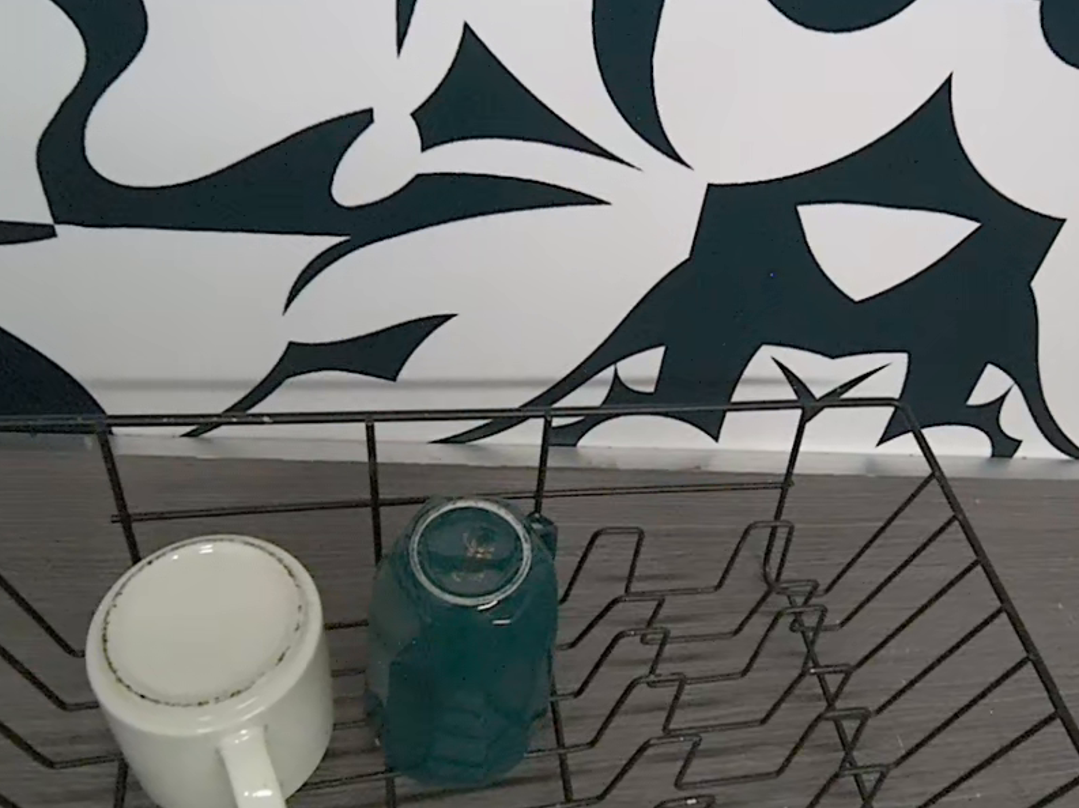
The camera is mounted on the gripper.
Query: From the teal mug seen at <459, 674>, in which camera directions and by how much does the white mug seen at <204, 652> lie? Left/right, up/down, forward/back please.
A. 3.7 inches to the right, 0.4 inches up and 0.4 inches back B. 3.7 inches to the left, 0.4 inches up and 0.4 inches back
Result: B.
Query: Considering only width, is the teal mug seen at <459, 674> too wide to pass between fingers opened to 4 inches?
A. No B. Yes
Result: A.
